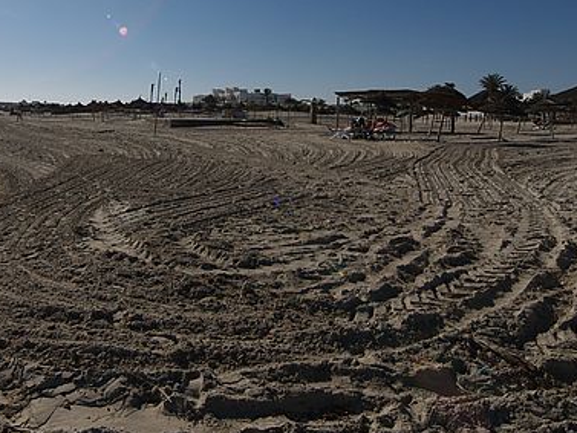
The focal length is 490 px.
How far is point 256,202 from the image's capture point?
8.64m

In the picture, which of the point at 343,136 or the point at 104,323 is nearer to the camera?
the point at 104,323

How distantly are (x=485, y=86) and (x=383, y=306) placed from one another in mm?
47711

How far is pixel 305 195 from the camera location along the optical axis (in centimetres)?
930

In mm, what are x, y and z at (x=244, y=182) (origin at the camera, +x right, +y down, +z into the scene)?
(-973, -855, 10794)

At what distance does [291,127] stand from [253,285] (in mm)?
27594

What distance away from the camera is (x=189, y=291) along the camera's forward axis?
4.84 metres

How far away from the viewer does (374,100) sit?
1097 inches

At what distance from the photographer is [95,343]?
3906 mm

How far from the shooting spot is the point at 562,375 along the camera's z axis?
11.2 ft

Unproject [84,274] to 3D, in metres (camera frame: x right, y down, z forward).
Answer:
(-2.15, 0.55, 5.35)

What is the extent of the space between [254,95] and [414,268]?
232ft

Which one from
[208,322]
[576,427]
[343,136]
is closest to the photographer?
[576,427]

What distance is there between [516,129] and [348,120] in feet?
51.5

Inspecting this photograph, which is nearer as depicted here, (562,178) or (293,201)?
(293,201)

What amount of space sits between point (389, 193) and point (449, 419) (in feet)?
22.0

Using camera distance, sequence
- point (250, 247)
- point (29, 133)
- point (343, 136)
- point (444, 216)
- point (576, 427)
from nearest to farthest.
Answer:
point (576, 427), point (250, 247), point (444, 216), point (343, 136), point (29, 133)

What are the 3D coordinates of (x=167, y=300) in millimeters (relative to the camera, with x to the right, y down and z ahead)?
(-1104, 702, 4666)

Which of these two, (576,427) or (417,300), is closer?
(576,427)

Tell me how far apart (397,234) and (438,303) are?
211 cm

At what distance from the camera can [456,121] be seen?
122 feet

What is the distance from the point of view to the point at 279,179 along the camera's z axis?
1119 centimetres

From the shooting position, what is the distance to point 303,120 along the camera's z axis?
41.8 meters
